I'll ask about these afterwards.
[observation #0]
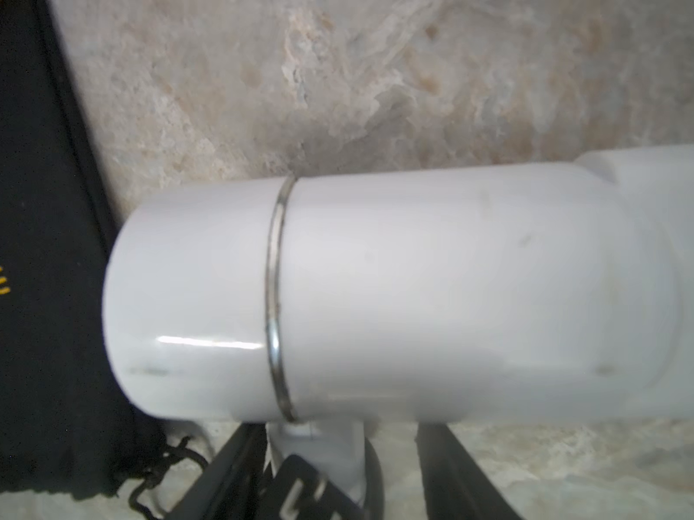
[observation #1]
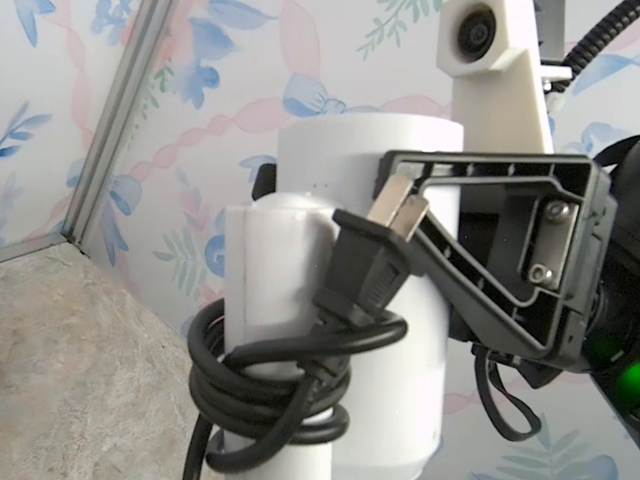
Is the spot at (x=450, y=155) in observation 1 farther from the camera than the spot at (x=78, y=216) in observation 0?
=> Yes.
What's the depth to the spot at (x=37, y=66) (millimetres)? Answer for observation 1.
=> Around 536 mm.
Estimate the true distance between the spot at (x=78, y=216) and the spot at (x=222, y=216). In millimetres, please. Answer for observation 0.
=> Around 95 mm.
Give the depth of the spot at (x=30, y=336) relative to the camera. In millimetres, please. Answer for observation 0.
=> Around 129 mm.
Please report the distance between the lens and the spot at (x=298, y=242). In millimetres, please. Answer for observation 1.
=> Around 137 mm.
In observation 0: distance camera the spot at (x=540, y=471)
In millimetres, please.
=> Around 120 mm.
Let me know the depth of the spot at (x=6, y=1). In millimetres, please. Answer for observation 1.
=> Around 459 mm.
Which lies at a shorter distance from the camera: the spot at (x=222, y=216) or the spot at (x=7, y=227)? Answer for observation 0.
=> The spot at (x=222, y=216).
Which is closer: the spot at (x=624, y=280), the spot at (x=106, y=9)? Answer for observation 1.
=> The spot at (x=624, y=280).
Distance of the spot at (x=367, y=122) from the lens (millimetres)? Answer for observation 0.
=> Around 110 mm.
